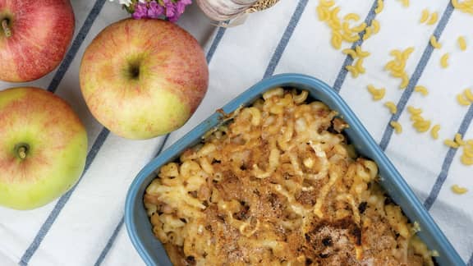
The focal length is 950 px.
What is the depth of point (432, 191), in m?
0.64
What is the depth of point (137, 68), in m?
0.59
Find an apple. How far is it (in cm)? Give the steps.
Pixel: (144, 78)
Endpoints: (81, 86), (206, 68)
Size in pixels = √((206 − 81)² + (86 − 68)²) = 126 px
Physical size ≈ 7.8 cm
Depth = focal length × physical size / size in pixels = 950 × 7.8 / 126 = 58.8 cm
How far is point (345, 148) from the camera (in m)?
0.61
